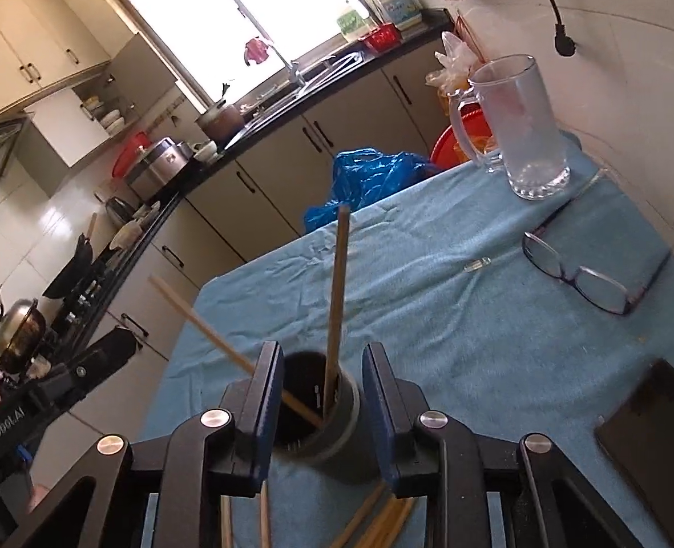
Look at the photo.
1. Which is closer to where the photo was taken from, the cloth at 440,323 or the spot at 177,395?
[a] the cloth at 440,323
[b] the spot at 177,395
a
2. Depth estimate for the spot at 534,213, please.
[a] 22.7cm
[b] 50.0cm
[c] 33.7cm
c
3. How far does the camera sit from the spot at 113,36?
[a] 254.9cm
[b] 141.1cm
b
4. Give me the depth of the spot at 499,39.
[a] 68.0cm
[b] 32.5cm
a
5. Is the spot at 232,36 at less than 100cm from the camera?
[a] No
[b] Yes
a
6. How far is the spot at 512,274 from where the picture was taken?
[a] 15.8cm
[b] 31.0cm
b
